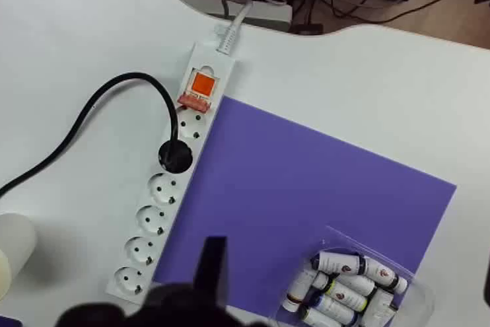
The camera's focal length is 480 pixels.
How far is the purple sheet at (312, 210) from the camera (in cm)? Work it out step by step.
Actual span ≈ 25.0 cm
Edges: (272, 316), (339, 141)
Span in pixels = √((339 - 272)² + (316 - 141)²) = 187 px
Depth = focal length · actual span / span in pixels = 480 · 25.0 / 187 = 64.2 cm
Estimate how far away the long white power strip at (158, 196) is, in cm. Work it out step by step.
Actual span ≈ 32.2 cm
Edges: (120, 297), (216, 49)
Span in pixels = √((216 - 120)² + (297 - 49)²) = 266 px
Depth = focal length · actual span / span in pixels = 480 · 32.2 / 266 = 58.1 cm
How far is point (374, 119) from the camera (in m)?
0.598
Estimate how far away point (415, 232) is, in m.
0.638
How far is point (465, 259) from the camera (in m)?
0.655
